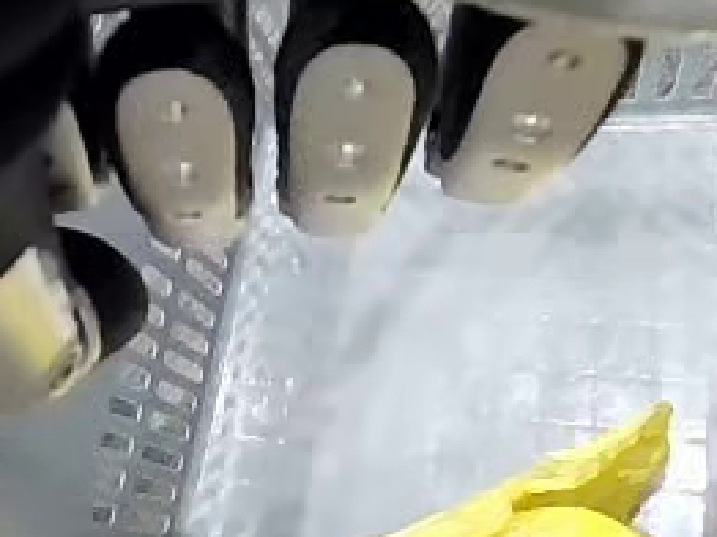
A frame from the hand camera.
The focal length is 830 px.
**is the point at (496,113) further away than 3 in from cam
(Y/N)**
Y

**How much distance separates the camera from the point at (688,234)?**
About 13.4 in.

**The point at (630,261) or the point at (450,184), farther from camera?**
The more distant is the point at (630,261).

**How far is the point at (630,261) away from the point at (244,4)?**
I get 11.0 in.

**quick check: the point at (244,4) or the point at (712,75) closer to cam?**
Looks like the point at (244,4).

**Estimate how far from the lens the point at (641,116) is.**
The depth is 14.0 in.

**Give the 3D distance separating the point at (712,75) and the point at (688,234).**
Around 2.3 in.

